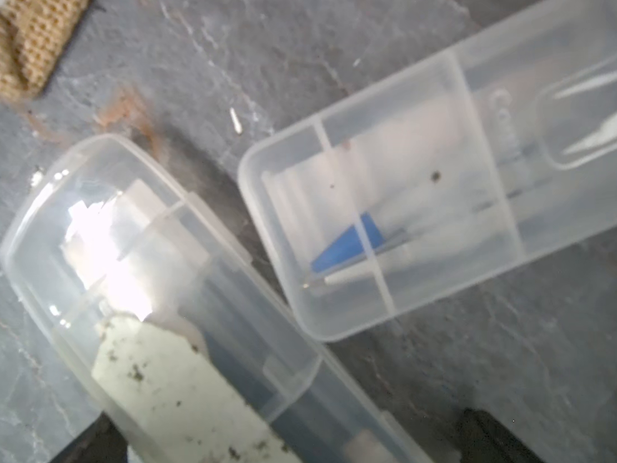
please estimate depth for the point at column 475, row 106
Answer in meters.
0.085 meters.
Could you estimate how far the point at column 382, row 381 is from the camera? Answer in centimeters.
I'd say 9.8 centimeters.
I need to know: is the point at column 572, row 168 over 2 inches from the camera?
yes
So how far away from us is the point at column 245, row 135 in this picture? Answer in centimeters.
The point at column 245, row 135 sits about 8.8 centimeters away.
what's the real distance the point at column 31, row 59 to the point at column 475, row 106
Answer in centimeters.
That's roughly 10.3 centimeters.
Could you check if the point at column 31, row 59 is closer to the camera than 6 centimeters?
no
